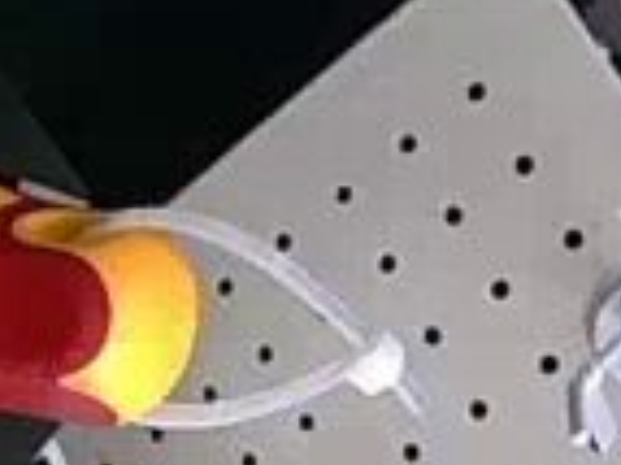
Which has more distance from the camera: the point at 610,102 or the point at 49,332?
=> Farther: the point at 610,102
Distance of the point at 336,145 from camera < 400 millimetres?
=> Yes.
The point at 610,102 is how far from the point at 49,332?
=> I'd say 213 millimetres.
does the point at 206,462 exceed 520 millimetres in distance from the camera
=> No.
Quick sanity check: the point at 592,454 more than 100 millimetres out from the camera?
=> Yes.
